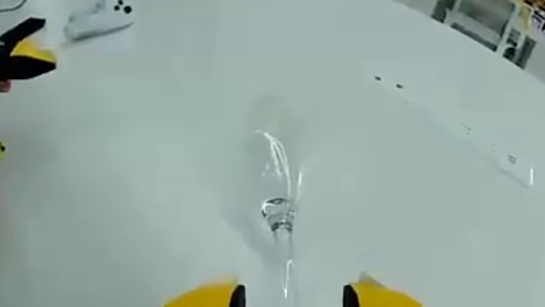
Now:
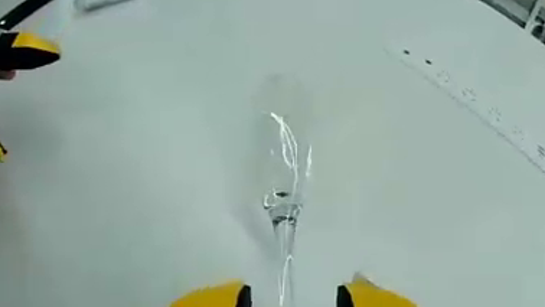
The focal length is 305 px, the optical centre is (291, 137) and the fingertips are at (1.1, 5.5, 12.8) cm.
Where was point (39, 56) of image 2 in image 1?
[36, 65]
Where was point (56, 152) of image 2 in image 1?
[50, 165]
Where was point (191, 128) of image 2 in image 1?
[184, 146]
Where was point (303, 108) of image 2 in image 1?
[290, 128]
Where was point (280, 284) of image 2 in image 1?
[283, 278]
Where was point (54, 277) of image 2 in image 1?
[45, 281]
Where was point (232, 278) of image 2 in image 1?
[227, 279]
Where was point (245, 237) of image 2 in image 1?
[241, 242]
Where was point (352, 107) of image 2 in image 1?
[335, 127]
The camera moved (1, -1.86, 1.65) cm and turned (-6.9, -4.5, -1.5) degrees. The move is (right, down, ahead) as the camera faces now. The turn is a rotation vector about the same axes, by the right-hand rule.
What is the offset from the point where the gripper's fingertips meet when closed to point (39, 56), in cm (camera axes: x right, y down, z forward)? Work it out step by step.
Match in image 1: (36, 65)
Lens distortion: too large to triangulate
Depth by eye ≈ 18.0 cm
Right of the camera ≈ -20.6 cm
Down from the camera ≈ -6.6 cm
Offset = (right, down, depth) − fingertips = (-20.6, -6.6, 18.0) − (1.1, 5.5, 12.8) = (-21.7, -12.1, 5.2) cm
If I closed now, would that point be between the fingertips? no
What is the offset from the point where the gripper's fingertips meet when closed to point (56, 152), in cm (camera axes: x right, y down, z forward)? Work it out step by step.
Match in image 1: (50, 165)
Lens distortion: too large to triangulate
Depth by eye ≈ 22.2 cm
Right of the camera ≈ -21.8 cm
Down from the camera ≈ 1.4 cm
Offset = (right, down, depth) − fingertips = (-21.8, 1.4, 22.2) − (1.1, 5.5, 12.8) = (-22.9, -4.1, 9.4) cm
If I closed now, would that point be between the fingertips? no
